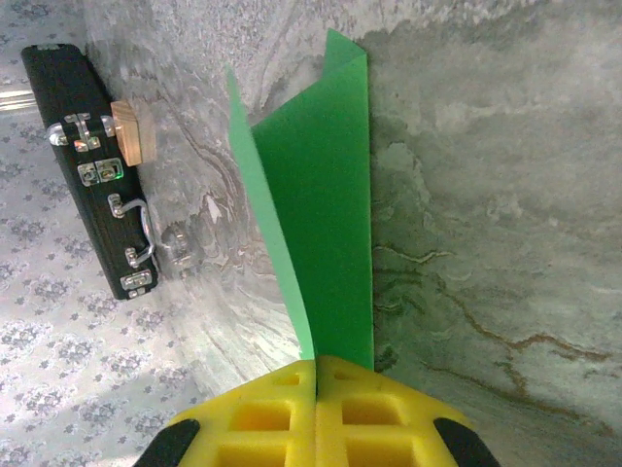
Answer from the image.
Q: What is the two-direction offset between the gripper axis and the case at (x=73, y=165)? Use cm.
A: 24.3 cm left and 2.9 cm down
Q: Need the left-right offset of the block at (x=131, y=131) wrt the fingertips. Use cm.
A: 16.9 cm left
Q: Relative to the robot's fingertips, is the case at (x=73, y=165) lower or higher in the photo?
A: higher
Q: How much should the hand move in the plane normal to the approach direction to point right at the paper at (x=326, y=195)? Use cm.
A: 0.3 cm right and 3.5 cm up
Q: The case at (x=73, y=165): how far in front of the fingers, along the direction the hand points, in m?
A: 0.307 m
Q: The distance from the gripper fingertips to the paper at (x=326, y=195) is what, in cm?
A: 4.9 cm
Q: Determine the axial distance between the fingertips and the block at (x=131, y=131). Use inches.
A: 11.5 in
